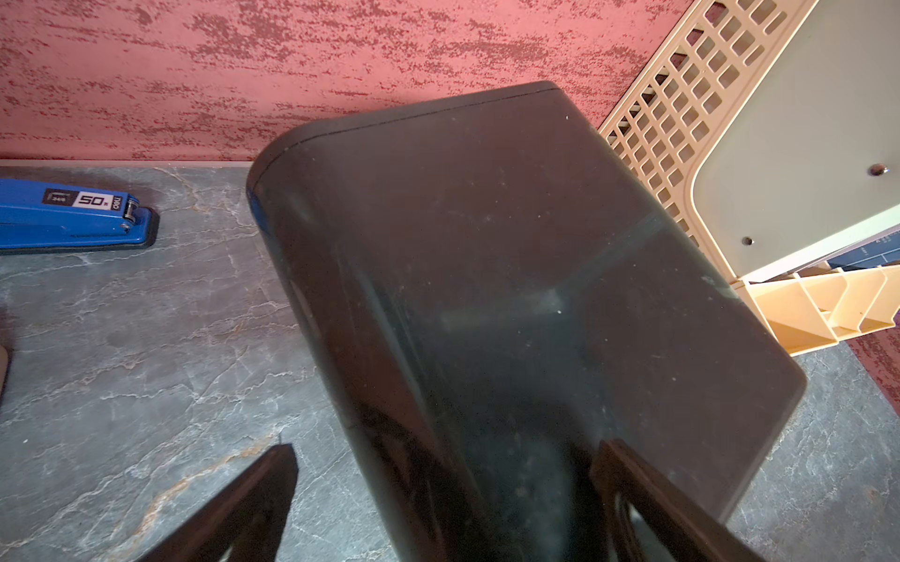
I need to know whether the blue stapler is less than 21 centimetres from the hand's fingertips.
no
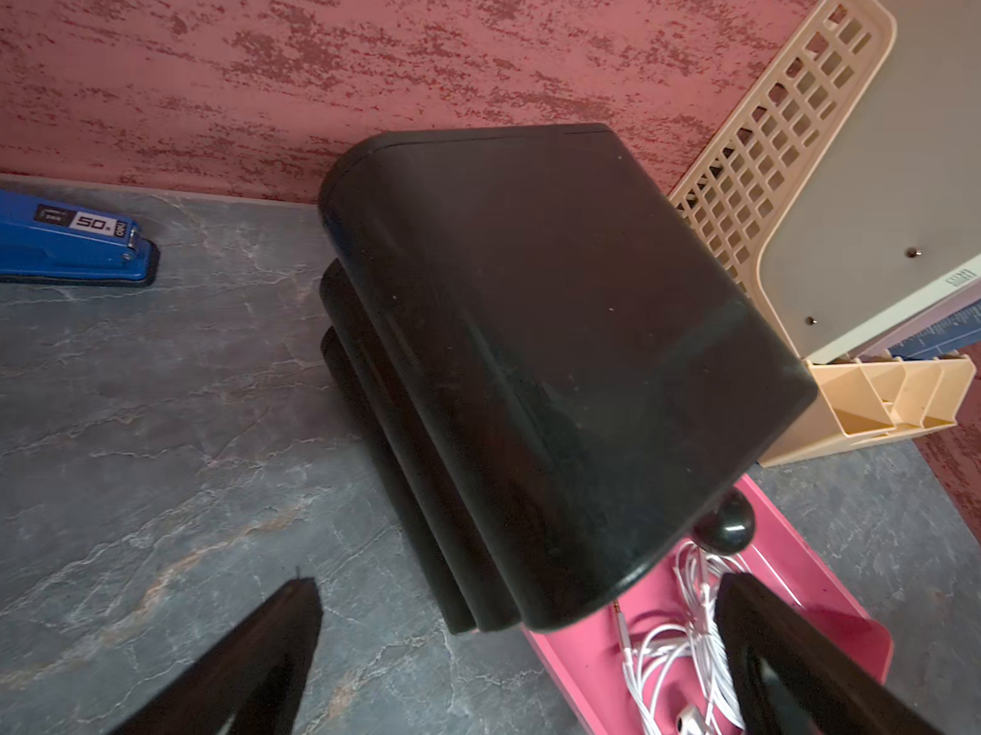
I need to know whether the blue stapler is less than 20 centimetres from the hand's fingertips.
no
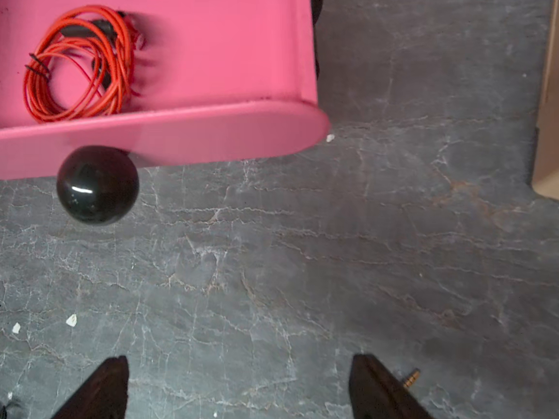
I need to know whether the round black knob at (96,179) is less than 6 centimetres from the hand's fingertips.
no
